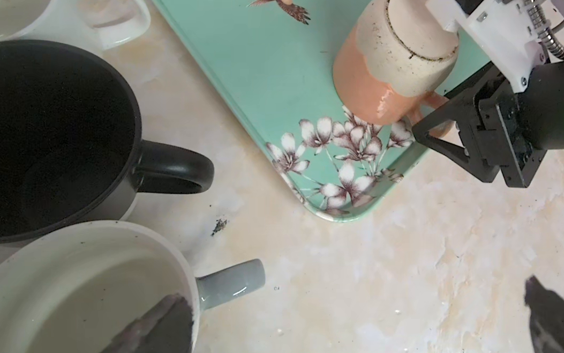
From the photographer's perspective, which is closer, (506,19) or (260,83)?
(506,19)

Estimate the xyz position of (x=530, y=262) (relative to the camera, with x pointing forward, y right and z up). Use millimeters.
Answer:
(331, 246, -81)

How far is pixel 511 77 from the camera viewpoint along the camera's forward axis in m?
0.208

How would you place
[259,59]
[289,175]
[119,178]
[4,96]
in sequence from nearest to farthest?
1. [119,178]
2. [4,96]
3. [289,175]
4. [259,59]

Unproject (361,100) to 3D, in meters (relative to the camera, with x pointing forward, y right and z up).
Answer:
(0.306, 0.071, 0.063)

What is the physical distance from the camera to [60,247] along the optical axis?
17.8cm

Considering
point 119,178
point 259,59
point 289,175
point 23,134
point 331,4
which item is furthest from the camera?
point 331,4

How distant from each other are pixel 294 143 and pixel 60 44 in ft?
0.561

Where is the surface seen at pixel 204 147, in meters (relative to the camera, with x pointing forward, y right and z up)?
(0.300, -0.057, 0.023)

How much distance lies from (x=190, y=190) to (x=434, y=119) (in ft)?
0.588

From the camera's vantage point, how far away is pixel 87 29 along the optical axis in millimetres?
250

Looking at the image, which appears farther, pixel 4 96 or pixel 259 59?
pixel 259 59

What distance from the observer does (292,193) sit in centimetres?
30.5

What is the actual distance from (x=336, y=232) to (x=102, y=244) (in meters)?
0.170

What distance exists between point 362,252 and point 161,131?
0.598 feet

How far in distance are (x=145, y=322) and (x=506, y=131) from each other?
215 mm

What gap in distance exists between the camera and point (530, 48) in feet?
0.671

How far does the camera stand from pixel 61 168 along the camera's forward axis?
0.873 feet

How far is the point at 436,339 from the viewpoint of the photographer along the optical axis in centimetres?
29.7

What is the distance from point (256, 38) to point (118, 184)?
0.647 feet

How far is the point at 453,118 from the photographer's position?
0.239 m

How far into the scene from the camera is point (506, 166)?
223 millimetres
